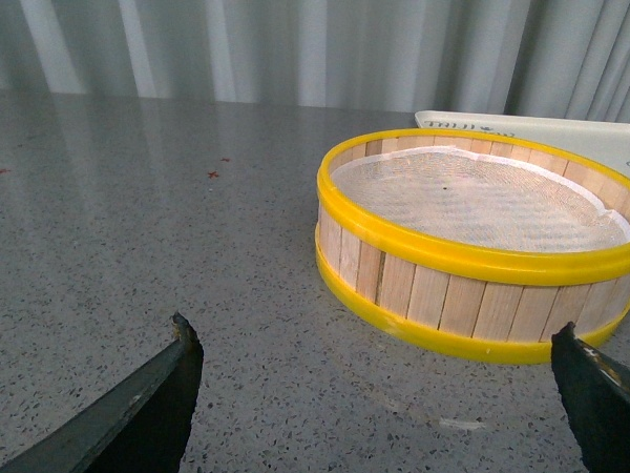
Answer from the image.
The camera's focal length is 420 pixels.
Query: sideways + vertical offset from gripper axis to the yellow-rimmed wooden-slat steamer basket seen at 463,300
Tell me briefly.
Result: Move 54 mm right and 52 mm down.
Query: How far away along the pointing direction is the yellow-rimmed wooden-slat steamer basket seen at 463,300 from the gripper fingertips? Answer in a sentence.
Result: The forward offset of the yellow-rimmed wooden-slat steamer basket seen at 463,300 from the gripper's fingertips along the gripper's axis is 91 mm.
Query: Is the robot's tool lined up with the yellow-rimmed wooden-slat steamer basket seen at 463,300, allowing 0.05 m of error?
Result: no
